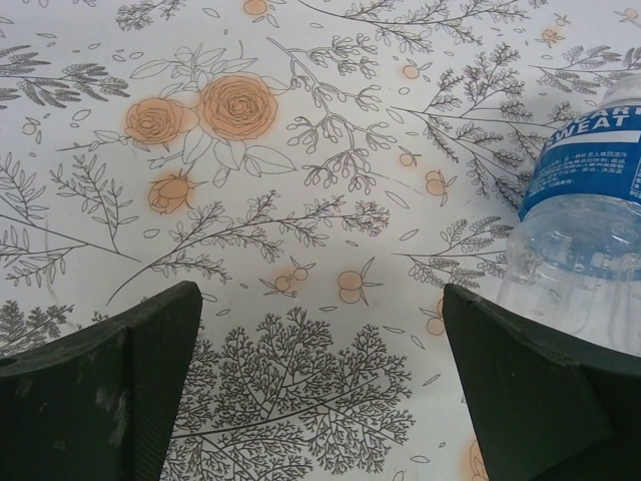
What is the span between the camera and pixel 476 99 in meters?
0.217

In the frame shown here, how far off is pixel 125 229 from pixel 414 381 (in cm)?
14.5

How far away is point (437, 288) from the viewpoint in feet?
0.602

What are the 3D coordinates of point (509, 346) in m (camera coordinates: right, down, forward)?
(0.047, 0.026, 0.095)

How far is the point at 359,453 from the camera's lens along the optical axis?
0.160 metres

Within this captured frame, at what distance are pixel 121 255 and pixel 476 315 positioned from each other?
0.146 meters

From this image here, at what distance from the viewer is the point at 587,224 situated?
153 millimetres

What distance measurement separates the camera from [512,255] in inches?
7.54

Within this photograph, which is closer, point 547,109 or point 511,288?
point 511,288

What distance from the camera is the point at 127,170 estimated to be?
0.184m

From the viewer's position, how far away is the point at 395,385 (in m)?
0.169

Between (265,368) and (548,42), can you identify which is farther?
(548,42)

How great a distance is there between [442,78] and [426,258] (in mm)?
105

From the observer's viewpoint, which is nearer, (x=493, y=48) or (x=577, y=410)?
(x=577, y=410)

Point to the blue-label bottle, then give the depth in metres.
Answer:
(591, 200), 0.146 metres

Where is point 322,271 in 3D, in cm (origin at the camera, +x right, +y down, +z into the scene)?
(0.2, 1.4, 18.0)

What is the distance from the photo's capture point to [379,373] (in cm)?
17.0

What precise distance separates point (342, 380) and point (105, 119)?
0.166 meters
